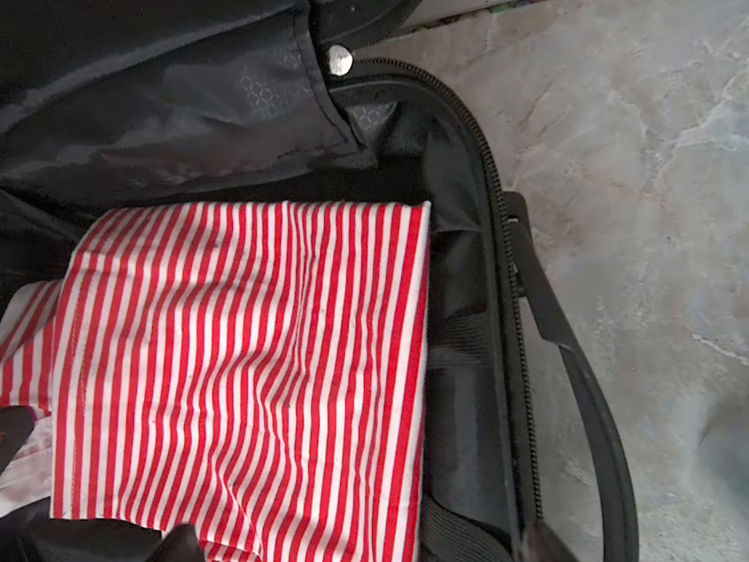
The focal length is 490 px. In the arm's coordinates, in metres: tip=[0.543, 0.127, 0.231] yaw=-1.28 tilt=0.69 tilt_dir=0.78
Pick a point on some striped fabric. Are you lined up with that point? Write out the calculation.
Striped fabric: at (216, 361)
Going straight down, the gripper lands at: (455, 428)
Gap right in the picture ≈ -0.140 m
Gap up in the picture ≈ 0.026 m
Picture right, in the arm's axes = (cos(yaw), sin(yaw)) = (cos(-1.28), sin(-1.28)) = (0.287, -0.958)
Picture up, in the arm's axes = (-sin(yaw), cos(yaw)) = (0.958, 0.287)
Move = gap right × picture right + gap up × picture up = -0.140 × (0.287, -0.958) + 0.026 × (0.958, 0.287) = (-0.015, 0.142) m
Target = tip + move = (0.543, 0.127) + (-0.015, 0.142) = (0.528, 0.269) m
Distance to move = √((-0.015)² + 0.142²) = 0.143 m
Lined up (within 0.02 m)? 0.143 ≥ 0.02, so no
